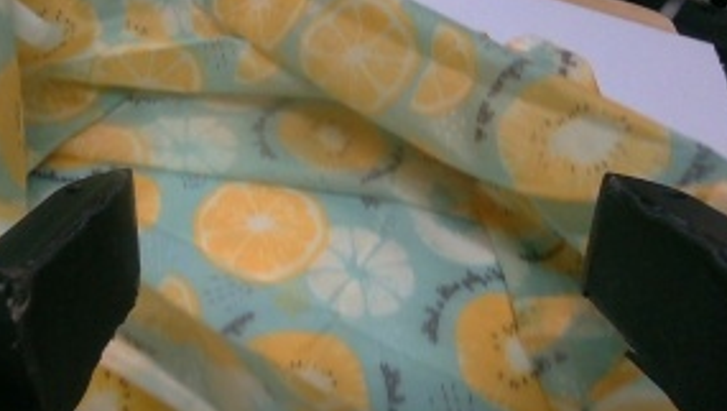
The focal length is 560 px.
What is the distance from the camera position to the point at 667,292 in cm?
8.1

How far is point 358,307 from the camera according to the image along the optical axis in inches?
8.02

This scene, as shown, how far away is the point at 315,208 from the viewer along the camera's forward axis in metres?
0.228

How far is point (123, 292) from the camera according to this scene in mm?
87

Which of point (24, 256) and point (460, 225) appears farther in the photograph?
point (460, 225)

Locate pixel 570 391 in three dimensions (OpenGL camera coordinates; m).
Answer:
(0.068, -0.062, -0.195)

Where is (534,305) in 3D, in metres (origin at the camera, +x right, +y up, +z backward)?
(0.063, -0.037, -0.218)

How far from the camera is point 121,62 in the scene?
8.73 inches

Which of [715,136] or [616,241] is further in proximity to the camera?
[715,136]

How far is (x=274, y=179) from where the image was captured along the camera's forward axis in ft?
0.755

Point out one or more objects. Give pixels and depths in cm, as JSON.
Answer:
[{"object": "bag", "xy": [315, 187], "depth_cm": 23.3}]

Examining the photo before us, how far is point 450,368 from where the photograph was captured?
0.643 feet

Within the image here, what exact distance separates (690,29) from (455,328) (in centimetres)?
211.9

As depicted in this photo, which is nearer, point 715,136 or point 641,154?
point 641,154

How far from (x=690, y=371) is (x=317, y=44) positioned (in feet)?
0.570

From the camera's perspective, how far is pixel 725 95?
36.1cm

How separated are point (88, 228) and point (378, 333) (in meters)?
0.138

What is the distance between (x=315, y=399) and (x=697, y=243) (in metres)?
0.116
